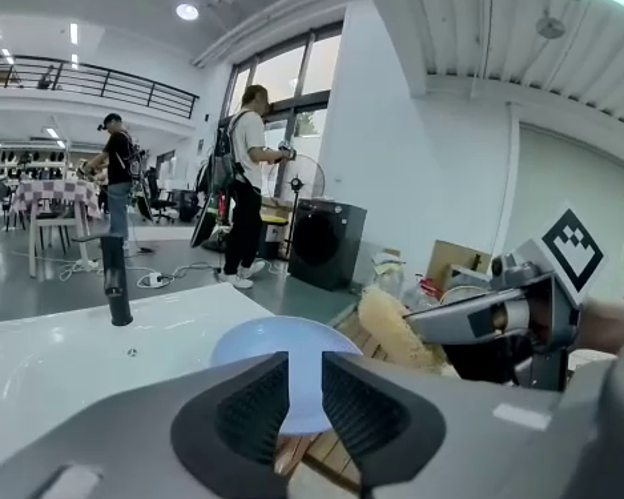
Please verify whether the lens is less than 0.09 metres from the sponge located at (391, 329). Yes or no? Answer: No.
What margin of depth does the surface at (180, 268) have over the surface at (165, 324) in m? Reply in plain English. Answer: Close to 1.33 metres.
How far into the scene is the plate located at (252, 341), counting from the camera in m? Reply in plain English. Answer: About 0.33 metres.
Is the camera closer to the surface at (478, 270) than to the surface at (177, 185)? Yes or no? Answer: Yes.
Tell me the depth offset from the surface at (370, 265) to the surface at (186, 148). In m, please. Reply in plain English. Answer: The surface at (186, 148) is 2.17 metres farther back.
